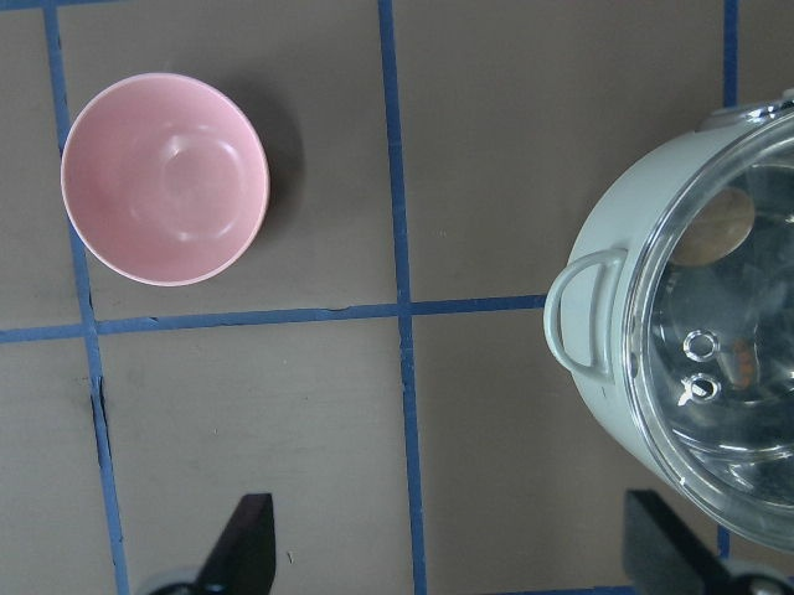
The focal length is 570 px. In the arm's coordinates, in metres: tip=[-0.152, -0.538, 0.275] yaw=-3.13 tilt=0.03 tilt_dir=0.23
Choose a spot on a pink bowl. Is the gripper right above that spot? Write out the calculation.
Pink bowl: pixel (166, 180)
Where the gripper would land: (426, 335)
Error right in the image ≈ -0.187 m
Error up in the image ≈ 0.117 m
Image right, in the arm's axes = (cos(yaw), sin(yaw)) = (cos(-3.13), sin(-3.13)) = (-1.000, -0.012)
Image up, in the arm's axes = (-sin(yaw), cos(yaw)) = (0.012, -1.000)
Move = error right × image right + error up × image up = -0.187 × (-1.000, -0.012) + 0.117 × (0.012, -1.000) = (0.188, -0.115) m
New position = tip + move = (-0.152, -0.538) + (0.188, -0.115) = (0.036, -0.653) m
Distance to move = √(0.188² + (-0.115)²) = 0.220 m
Lined up (within 0.02 m)? 0.220 ≥ 0.02, so no
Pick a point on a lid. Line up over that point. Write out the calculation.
Lid: pixel (710, 315)
Where the gripper would land: (426, 335)
Error right in the image ≈ 0.191 m
Error up in the image ≈ 0.019 m
Image right, in the arm's axes = (cos(yaw), sin(yaw)) = (cos(-3.13), sin(-3.13)) = (-1.000, -0.012)
Image up, in the arm's axes = (-sin(yaw), cos(yaw)) = (0.012, -1.000)
Move = error right × image right + error up × image up = 0.191 × (-1.000, -0.012) + 0.019 × (0.012, -1.000) = (-0.191, -0.021) m
New position = tip + move = (-0.152, -0.538) + (-0.191, -0.021) = (-0.343, -0.559) m
Distance to move = √((-0.191)² + (-0.021)²) = 0.192 m
Lined up before the move (within 0.02 m)? 0.192 ≥ 0.02, so no
